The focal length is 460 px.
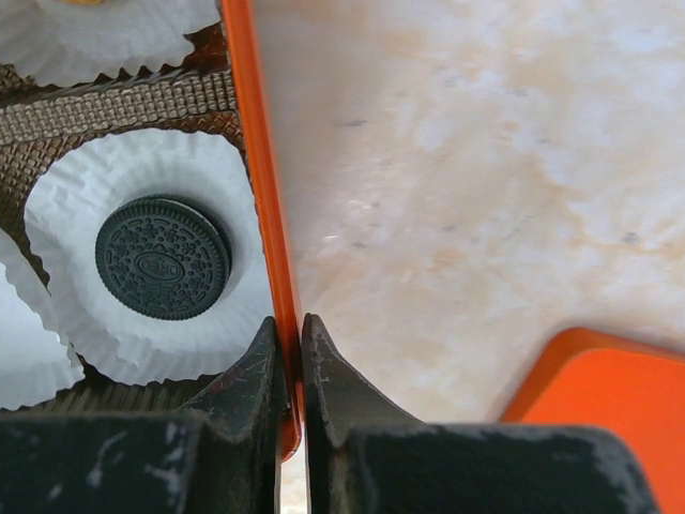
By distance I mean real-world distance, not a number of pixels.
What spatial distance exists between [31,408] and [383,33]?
0.652 ft

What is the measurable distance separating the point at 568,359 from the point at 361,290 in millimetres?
106

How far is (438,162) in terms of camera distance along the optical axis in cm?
18.6

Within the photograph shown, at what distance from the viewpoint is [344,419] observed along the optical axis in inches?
2.81

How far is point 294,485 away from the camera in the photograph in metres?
0.25

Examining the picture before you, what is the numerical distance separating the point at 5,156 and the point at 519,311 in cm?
21.8

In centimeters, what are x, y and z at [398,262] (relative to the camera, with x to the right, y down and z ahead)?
(2.4, 0.3, 20.2)

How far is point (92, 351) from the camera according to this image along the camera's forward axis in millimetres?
174

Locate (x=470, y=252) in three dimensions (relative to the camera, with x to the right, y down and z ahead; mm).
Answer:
(55, -2, 205)

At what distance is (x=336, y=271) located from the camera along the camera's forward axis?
19.8cm

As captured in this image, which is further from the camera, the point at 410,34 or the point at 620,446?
the point at 410,34

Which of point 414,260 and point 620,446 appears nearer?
point 620,446

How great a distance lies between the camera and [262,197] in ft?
0.36

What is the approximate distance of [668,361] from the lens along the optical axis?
235mm

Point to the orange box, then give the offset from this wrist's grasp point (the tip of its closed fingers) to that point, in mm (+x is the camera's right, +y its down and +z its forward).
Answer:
(259, 161), offset (-4, -44, -42)

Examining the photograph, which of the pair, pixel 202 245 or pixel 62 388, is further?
pixel 62 388

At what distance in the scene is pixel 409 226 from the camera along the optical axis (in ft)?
0.64

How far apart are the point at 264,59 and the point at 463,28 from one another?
0.07 meters
